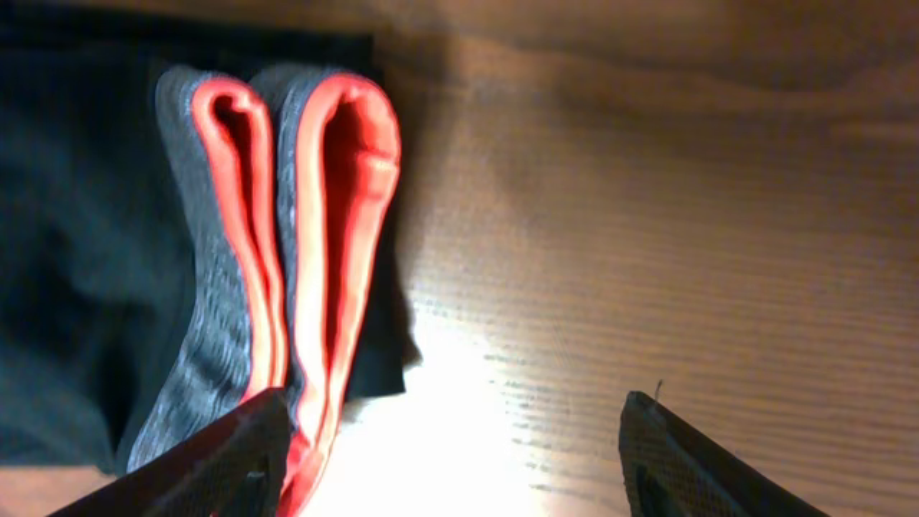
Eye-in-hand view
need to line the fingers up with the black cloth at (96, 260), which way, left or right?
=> left
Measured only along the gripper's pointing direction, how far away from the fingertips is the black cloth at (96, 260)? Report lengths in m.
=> 0.101 m
